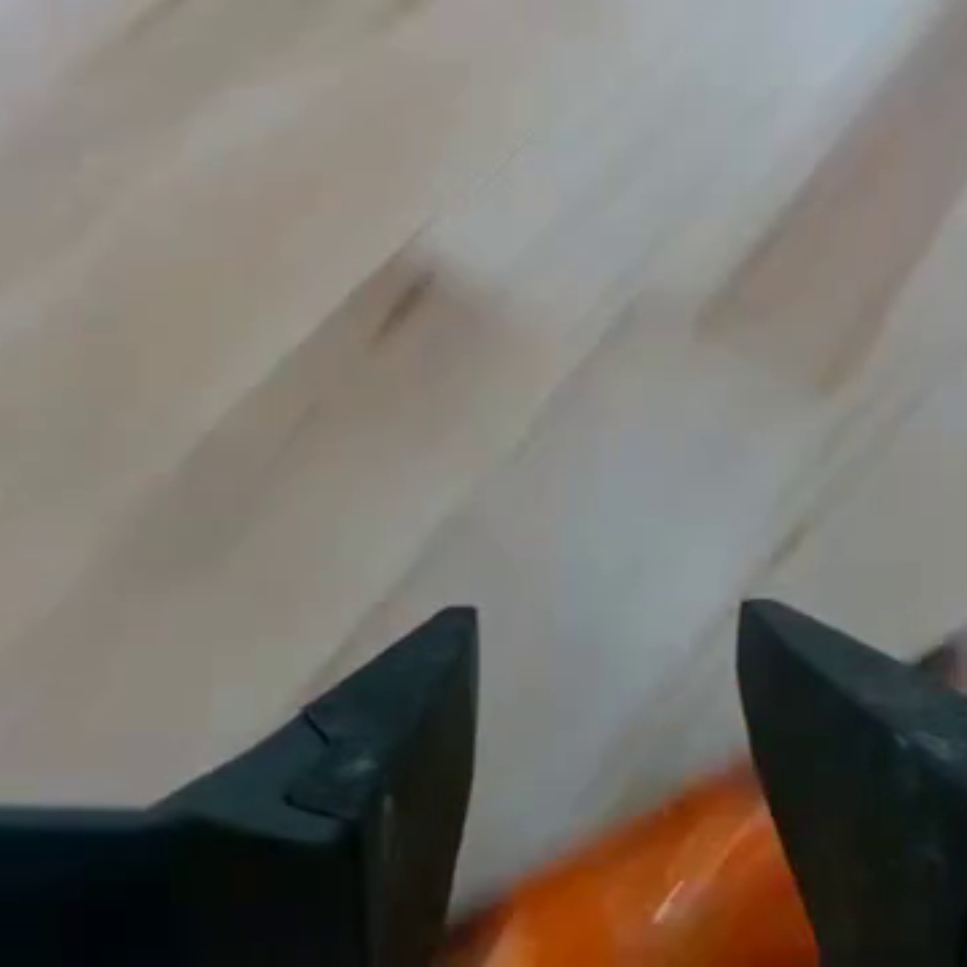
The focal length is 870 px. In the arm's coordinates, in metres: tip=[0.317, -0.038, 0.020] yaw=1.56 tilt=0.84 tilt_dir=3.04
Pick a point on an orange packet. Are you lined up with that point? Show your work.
Orange packet: pixel (688, 887)
Where the gripper would land if it went straight down: (564, 704)
Error right in the picture ≈ 0.015 m
Error up in the picture ≈ -0.027 m
Picture right, in the arm's axes = (cos(yaw), sin(yaw)) = (cos(1.56), sin(1.56)) = (0.011, 1.000)
Picture up, in the arm's axes = (-sin(yaw), cos(yaw)) = (-1.000, 0.011)
Move = error right * picture right + error up * picture up = 0.015 * (0.011, 1.000) + (-0.027) * (-1.000, 0.011) = (0.027, 0.015) m
Target = tip + move = (0.317, -0.038) + (0.027, 0.015) = (0.344, -0.023) m
Distance to move = sqrt(0.027^2 + 0.015^2) = 0.031 m
Lined up (within 0.02 m)? 0.031 >= 0.02, so no
